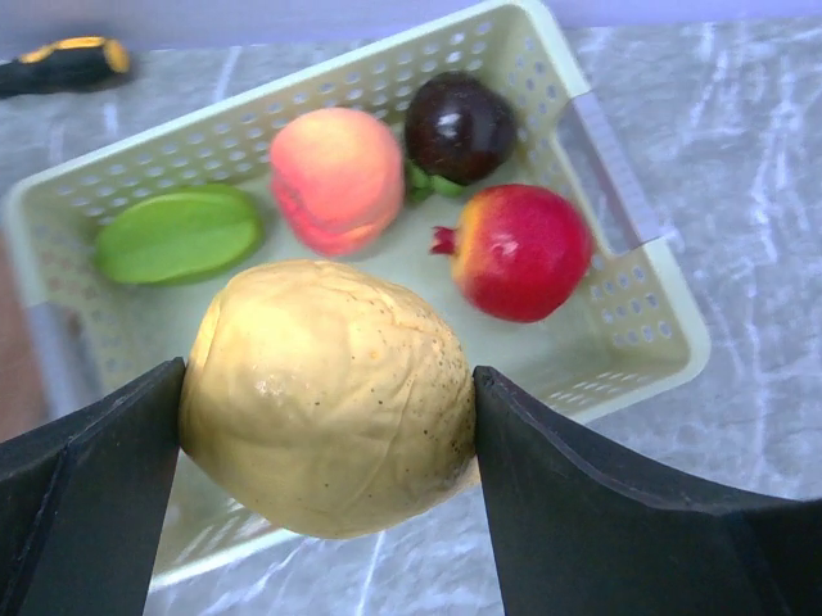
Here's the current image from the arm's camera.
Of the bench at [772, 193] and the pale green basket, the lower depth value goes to the pale green basket.
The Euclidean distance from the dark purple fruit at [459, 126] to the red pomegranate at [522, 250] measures 76 mm.
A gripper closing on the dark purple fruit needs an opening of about 62 mm.
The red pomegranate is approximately 71 mm in width.
